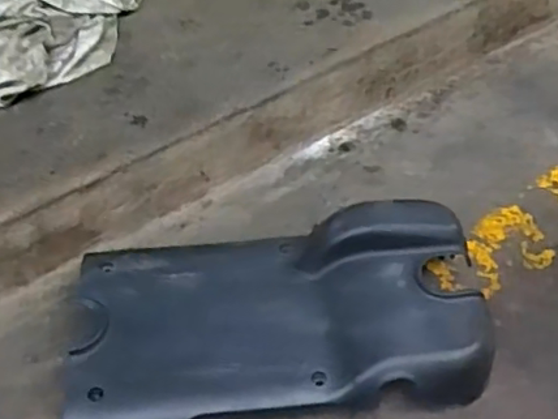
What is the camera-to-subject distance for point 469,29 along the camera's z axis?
1152mm

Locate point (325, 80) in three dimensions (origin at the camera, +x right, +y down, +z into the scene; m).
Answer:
(0.064, -0.182, 1.025)

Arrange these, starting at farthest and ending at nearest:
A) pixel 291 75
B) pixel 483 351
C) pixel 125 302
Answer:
pixel 291 75 → pixel 125 302 → pixel 483 351

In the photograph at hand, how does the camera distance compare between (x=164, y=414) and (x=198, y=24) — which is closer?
(x=164, y=414)

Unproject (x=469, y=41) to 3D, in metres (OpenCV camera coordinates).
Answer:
(0.303, -0.268, 1.170)

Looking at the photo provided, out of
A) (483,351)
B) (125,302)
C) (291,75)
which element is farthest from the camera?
(291,75)

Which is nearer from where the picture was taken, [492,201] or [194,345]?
[194,345]

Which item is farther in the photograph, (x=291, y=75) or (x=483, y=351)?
(x=291, y=75)

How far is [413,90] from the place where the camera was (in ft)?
3.801

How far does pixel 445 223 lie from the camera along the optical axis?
0.847m

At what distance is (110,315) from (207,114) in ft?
0.962

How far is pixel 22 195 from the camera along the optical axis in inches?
34.58

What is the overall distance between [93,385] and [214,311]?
16.4cm

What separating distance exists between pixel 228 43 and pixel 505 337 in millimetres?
556

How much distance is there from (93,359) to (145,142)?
277mm

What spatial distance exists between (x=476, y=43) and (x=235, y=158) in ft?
1.489

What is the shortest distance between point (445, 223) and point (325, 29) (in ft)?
1.226

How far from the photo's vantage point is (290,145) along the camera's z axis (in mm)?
1079

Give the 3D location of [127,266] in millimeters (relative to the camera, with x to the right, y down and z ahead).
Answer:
(-192, 72, 903)

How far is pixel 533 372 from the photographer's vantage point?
837 mm

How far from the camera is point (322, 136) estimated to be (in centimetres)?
111.2

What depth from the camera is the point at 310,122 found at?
1.074 metres

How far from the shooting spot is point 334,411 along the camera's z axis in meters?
0.827
